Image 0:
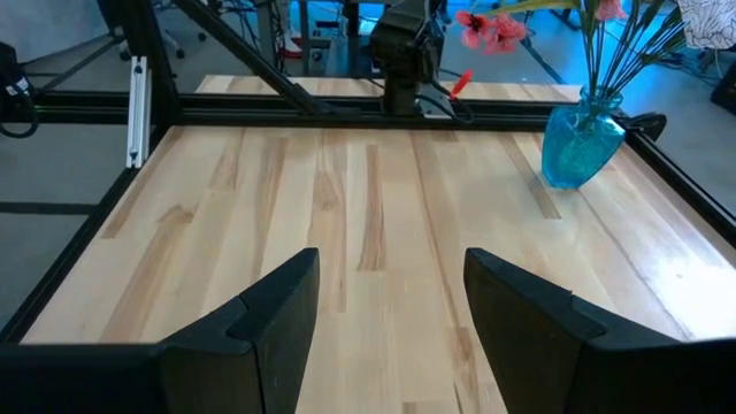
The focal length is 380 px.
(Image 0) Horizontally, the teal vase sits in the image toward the right.
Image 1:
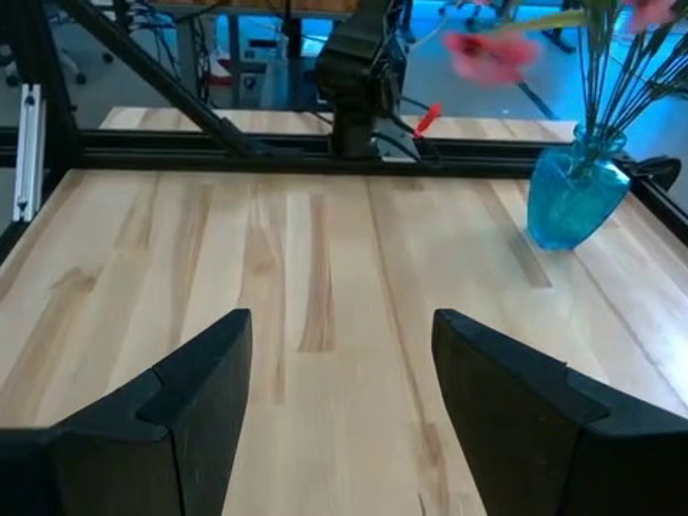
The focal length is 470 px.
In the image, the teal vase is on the right.
